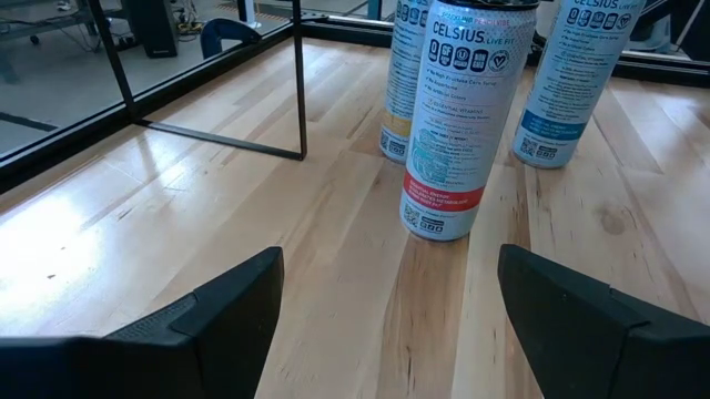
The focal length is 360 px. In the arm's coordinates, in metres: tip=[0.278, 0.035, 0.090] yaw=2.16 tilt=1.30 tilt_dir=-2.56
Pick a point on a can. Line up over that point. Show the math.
Can: at (479, 31)
Where the gripper would land: below the picture
Gap right in the picture ≈ 0.047 m
Gap up in the picture ≈ 0.109 m
Picture right, in the arm's axes = (cos(yaw), sin(yaw)) = (cos(2.16), sin(2.16)) = (-0.556, 0.831)
Picture up, in the arm's axes = (-sin(yaw), cos(yaw)) = (-0.831, -0.556)
Move = gap right × picture right + gap up × picture up = 0.047 × (-0.556, 0.831) + 0.109 × (-0.831, -0.556) = (-0.117, -0.022) m
New position = tip + move = (0.278, 0.035) + (-0.117, -0.022) = (0.161, 0.013) m
Distance to move = √((-0.117)² + (-0.022)²) = 0.119 m
Lined up already (within 0.02 m)? 0.119 ≥ 0.02, so no
